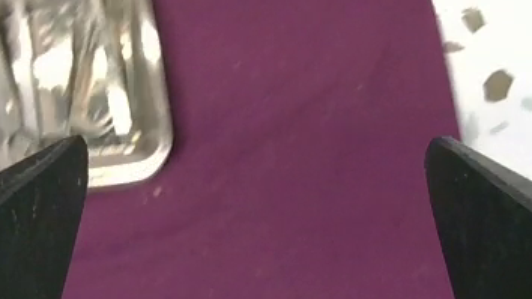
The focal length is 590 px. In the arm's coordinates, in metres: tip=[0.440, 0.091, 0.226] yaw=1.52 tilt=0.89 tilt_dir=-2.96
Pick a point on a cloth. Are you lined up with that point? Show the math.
Cloth: pixel (260, 289)
Going straight down, the gripper lands at: (357, 104)
Error right in the image ~ -0.062 m
Error up in the image ~ -0.119 m
Image right, in the arm's axes = (cos(yaw), sin(yaw)) = (cos(1.52), sin(1.52)) = (0.051, 0.999)
Image up, in the arm's axes = (-sin(yaw), cos(yaw)) = (-0.999, 0.051)
Move = error right * image right + error up * image up = -0.062 * (0.051, 0.999) + (-0.119) * (-0.999, 0.051) = (0.116, -0.068) m
Target = tip + move = (0.440, 0.091) + (0.116, -0.068) = (0.556, 0.023) m
Length of the move = sqrt(0.116**2 + (-0.068)**2) = 0.134 m
Lined up (within 0.02 m)? 0.134 >= 0.02, so no
